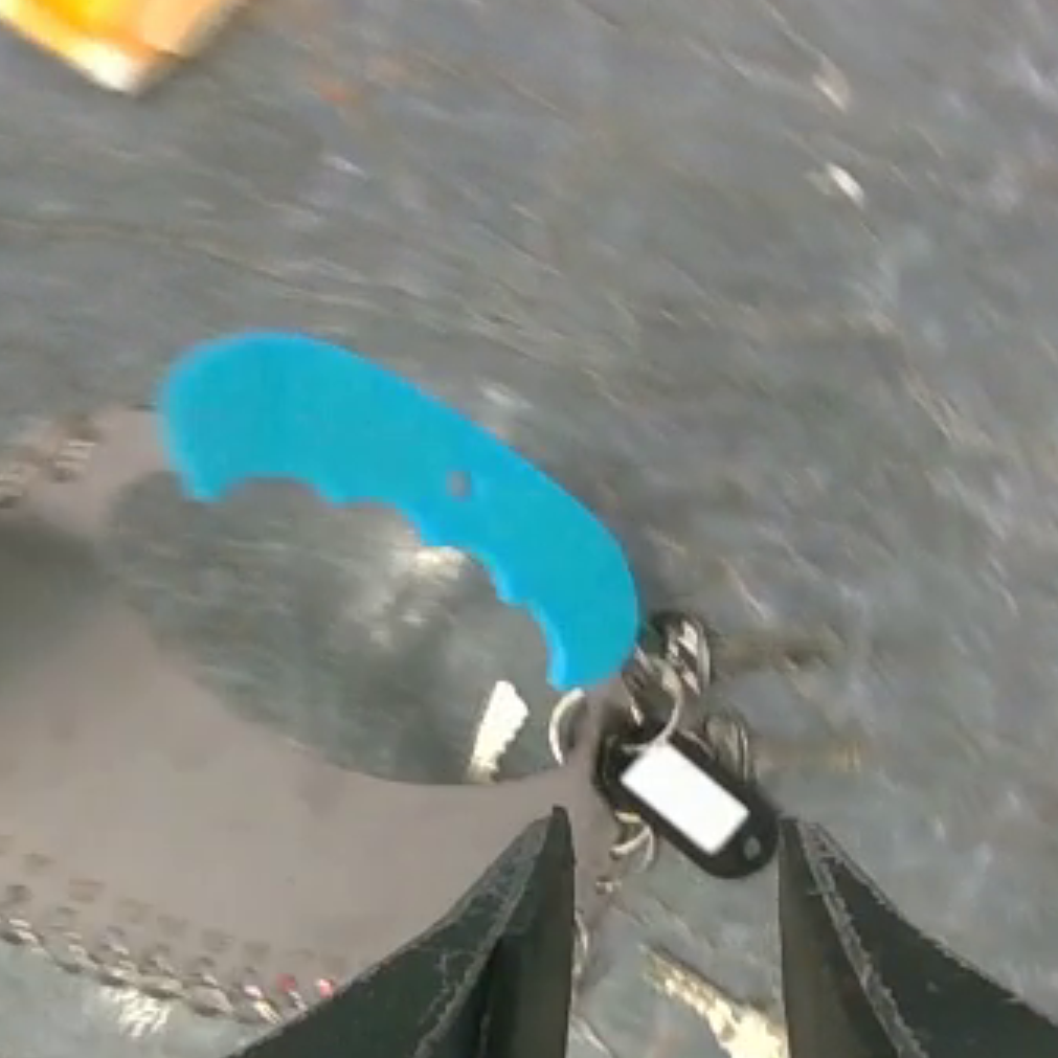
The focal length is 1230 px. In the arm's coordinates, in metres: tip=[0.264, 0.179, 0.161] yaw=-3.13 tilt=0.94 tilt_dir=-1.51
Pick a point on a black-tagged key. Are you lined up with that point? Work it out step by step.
Black-tagged key: at (673, 783)
Spot straight below the gripper: (728, 804)
Offset right in the image ≈ -0.013 m
Offset up in the image ≈ 0.005 m
Image right, in the arm's axes = (cos(yaw), sin(yaw)) = (cos(-3.13), sin(-3.13)) = (-1.000, -0.012)
Image up, in the arm's axes = (-sin(yaw), cos(yaw)) = (0.012, -1.000)
Move = offset right × image right + offset up × image up = -0.013 × (-1.000, -0.012) + 0.005 × (0.012, -1.000) = (0.013, -0.005) m
Goal = tip + move = (0.264, 0.179) + (0.013, -0.005) = (0.277, 0.174) m
Length of the move = √(0.013² + (-0.005)²) = 0.014 m
Lined up (within 0.02 m)? 0.014 < 0.02, so yes
